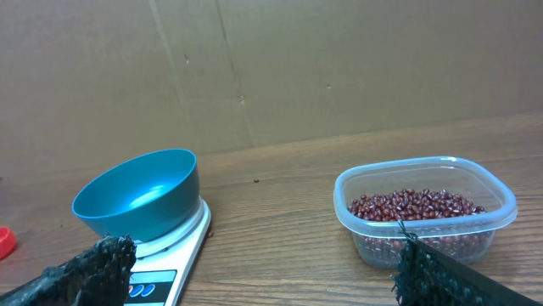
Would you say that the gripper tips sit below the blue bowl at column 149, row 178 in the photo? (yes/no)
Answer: Yes
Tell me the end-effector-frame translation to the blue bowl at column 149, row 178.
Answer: Left by 20 cm, down by 16 cm, forward by 32 cm
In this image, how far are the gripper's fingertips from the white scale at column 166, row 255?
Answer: Approximately 30 cm
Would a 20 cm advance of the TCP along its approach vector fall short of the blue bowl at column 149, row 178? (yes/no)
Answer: Yes
